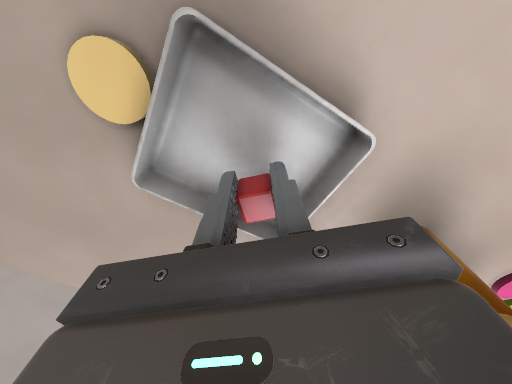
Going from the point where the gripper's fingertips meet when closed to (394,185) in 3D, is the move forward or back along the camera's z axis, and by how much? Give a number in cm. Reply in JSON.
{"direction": "forward", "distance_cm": 3.2}

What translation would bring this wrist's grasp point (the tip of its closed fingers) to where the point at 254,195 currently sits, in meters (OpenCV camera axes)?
(0.000, 0.013, -0.022)

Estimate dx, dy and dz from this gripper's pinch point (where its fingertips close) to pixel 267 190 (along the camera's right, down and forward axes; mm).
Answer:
(8, 10, -23)

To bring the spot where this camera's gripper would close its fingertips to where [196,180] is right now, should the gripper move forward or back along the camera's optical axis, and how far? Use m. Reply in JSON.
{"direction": "forward", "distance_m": 0.027}

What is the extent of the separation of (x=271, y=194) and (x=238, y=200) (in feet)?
0.07

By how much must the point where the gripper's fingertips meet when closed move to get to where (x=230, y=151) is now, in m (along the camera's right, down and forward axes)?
(-0.020, -0.023, 0.012)

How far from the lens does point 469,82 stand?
0.14 metres

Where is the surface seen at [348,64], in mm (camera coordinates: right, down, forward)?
(62, -86, 134)

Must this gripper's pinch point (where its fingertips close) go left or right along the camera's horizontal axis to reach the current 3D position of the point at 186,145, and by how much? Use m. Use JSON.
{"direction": "left", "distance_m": 0.056}

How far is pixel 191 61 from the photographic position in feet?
0.43

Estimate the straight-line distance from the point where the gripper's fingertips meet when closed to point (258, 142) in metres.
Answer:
0.03

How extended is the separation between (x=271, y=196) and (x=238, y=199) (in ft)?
0.07

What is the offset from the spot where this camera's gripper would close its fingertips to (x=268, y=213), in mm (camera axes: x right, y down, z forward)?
(10, 26, -14)

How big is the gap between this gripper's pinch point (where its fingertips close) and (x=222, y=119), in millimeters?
50

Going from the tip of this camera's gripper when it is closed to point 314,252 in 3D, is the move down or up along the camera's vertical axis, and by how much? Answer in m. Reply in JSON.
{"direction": "down", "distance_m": 0.028}

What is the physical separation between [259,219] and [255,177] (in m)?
0.03

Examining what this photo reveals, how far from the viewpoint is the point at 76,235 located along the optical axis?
8.72 inches

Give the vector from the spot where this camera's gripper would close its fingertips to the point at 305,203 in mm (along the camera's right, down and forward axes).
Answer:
(45, 21, 27)

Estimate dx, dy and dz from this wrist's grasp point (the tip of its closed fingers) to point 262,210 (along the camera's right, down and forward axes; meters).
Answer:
(0.005, 0.023, -0.016)

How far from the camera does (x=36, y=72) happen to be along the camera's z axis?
13.7cm
